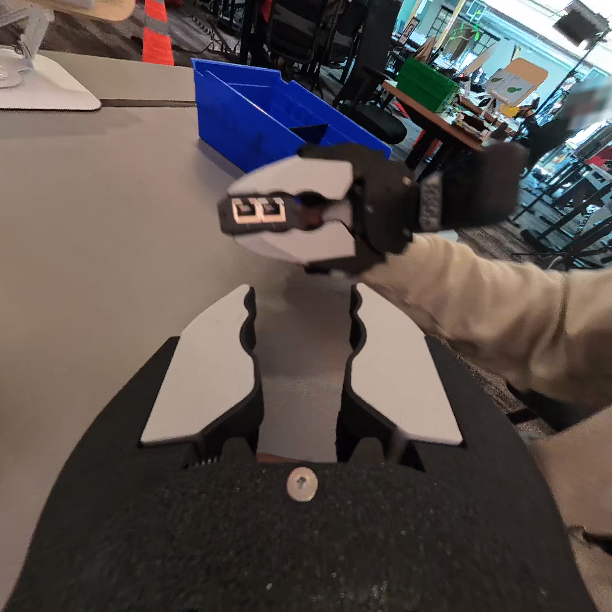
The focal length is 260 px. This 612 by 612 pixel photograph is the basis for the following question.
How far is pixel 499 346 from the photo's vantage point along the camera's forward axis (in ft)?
1.022

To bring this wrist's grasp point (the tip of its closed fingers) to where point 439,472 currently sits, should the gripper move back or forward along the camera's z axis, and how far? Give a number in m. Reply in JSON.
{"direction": "back", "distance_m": 0.089}

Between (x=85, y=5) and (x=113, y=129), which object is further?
(x=113, y=129)

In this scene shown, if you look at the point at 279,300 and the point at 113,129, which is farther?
the point at 113,129

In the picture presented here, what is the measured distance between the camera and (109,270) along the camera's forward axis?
247 mm

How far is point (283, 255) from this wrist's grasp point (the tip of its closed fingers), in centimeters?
5.4

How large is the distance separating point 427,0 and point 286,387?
7211mm

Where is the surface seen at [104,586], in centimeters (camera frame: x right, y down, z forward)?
(-3.0, 4.1, 3.8)

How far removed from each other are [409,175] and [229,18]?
18.480 feet

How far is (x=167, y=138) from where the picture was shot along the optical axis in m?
0.412

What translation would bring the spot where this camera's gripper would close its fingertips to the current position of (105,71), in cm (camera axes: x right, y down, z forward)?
(-36.4, -41.7, 32.3)

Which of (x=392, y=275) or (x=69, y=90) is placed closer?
(x=392, y=275)

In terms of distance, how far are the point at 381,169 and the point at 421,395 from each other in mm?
185

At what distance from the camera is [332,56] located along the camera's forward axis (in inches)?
114.67

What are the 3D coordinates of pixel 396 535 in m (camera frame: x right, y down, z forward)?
(0.015, 0.038, 0.043)

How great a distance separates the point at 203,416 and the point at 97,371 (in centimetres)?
18.8

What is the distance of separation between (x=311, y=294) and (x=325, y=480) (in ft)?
0.921

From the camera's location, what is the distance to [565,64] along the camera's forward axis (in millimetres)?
3791

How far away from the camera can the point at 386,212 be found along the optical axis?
0.207 metres

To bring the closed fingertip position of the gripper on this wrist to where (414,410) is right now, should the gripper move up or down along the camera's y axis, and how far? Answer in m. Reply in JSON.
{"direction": "down", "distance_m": 0.037}

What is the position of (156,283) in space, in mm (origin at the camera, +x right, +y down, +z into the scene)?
(-150, -23, 257)

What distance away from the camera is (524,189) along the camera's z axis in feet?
12.586

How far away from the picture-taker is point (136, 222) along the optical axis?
29.3 centimetres

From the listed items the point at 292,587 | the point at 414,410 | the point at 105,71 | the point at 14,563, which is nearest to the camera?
the point at 292,587

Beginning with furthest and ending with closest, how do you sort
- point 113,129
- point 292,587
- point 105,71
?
point 105,71, point 113,129, point 292,587

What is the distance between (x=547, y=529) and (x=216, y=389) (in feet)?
0.247

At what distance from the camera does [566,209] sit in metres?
4.377
